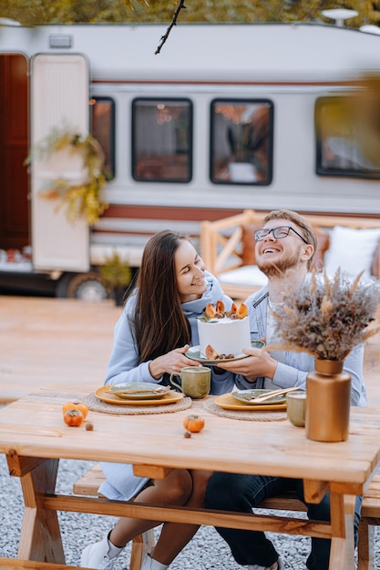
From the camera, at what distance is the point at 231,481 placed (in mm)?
2576

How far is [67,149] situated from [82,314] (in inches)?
64.9

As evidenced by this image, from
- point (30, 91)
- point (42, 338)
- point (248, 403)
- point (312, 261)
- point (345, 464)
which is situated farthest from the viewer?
point (30, 91)

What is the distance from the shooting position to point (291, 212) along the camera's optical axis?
295 cm

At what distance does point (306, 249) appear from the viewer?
9.62 feet

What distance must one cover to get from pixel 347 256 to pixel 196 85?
7.05 ft

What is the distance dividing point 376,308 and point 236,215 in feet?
20.3

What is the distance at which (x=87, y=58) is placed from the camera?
832cm

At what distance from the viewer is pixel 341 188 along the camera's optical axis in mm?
8086

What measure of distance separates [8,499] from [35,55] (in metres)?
5.44

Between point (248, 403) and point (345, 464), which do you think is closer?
point (345, 464)

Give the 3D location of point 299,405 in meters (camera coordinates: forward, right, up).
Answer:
(2.27, 0.28, -0.30)

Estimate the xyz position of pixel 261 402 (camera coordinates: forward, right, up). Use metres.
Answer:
(2.48, 0.20, -0.33)

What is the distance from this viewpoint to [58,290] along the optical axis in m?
8.85

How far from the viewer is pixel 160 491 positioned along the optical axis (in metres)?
2.57

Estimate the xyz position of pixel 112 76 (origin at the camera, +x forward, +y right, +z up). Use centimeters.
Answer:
(841, -73, 196)

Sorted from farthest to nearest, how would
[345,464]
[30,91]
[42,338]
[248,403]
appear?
[30,91] → [42,338] → [248,403] → [345,464]

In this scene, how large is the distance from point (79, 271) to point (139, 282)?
575cm

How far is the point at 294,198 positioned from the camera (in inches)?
324

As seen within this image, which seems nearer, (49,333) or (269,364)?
(269,364)

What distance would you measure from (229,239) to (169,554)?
19.3 ft

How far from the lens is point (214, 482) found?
2.60 metres

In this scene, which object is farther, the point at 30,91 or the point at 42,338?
the point at 30,91
